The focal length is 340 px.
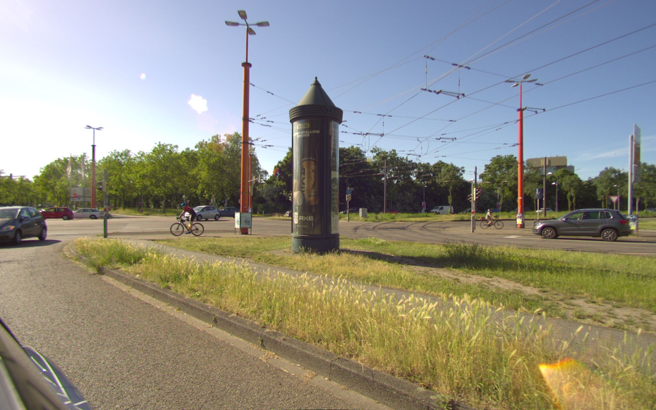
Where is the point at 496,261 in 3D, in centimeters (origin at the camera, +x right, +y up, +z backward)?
(419, -135, -822)

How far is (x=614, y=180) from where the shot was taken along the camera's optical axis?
52.4 m

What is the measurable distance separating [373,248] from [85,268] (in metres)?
8.44

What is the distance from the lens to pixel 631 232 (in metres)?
16.7

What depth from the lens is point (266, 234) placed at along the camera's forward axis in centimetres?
2138

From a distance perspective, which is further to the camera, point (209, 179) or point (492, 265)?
point (209, 179)

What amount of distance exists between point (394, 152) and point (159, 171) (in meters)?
50.0

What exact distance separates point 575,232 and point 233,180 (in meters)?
63.2

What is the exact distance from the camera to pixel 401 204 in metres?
74.8

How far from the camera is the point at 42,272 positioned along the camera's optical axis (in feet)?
26.4

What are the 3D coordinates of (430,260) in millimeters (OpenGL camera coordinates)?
(2899, -1476, -9213)

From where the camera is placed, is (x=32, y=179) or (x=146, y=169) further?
(x=32, y=179)

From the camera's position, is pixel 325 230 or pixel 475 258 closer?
pixel 475 258

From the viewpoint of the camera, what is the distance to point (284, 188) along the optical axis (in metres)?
63.0

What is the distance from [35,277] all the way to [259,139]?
1331 centimetres

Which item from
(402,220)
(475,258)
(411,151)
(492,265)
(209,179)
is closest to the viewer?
(492,265)

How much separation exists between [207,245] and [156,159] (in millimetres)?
64305

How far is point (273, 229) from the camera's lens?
89.4ft

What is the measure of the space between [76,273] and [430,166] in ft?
242

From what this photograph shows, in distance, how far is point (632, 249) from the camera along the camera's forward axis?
40.6 ft

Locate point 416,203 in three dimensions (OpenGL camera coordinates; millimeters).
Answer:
(21089, 65, -76615)

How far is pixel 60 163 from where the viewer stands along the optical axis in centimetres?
5754

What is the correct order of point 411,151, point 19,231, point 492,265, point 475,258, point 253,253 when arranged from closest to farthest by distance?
point 492,265
point 475,258
point 253,253
point 19,231
point 411,151
